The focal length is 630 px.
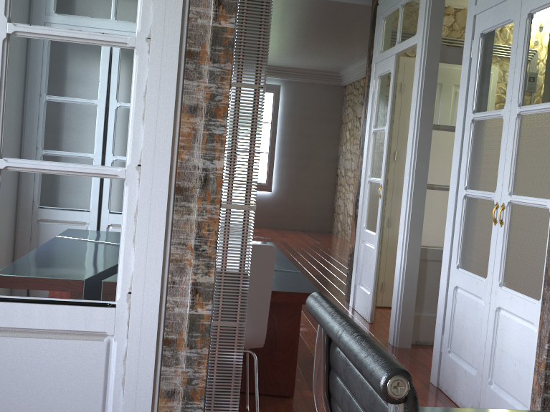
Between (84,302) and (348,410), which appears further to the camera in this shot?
(84,302)

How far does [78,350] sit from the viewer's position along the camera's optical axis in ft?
6.98

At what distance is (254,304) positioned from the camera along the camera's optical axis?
2.57m

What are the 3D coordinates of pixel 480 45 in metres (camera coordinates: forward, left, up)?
(3.55, -1.16, 0.90)

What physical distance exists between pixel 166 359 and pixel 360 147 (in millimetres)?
4104

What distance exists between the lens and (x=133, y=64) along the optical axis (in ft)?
6.82

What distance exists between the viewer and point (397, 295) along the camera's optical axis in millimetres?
4548

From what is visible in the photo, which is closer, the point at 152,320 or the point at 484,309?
the point at 152,320

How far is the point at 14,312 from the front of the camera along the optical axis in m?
2.08

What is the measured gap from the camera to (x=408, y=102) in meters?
5.71

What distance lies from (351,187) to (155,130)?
354 inches

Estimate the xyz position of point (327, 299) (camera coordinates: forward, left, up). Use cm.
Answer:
(107, -9, -16)

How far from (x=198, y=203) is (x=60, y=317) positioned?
1.93 ft

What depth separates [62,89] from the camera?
2.06 meters

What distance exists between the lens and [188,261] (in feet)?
6.95

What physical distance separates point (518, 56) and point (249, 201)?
5.83 feet

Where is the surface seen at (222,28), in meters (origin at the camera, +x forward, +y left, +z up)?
(2.07, 0.17, 0.58)

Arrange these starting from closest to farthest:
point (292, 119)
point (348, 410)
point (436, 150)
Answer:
point (348, 410) → point (436, 150) → point (292, 119)

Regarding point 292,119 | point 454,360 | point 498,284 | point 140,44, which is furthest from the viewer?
point 292,119

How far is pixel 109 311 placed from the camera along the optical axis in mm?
2119

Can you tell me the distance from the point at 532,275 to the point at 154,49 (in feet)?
6.37

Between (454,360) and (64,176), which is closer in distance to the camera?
(64,176)

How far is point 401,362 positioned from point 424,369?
166 mm
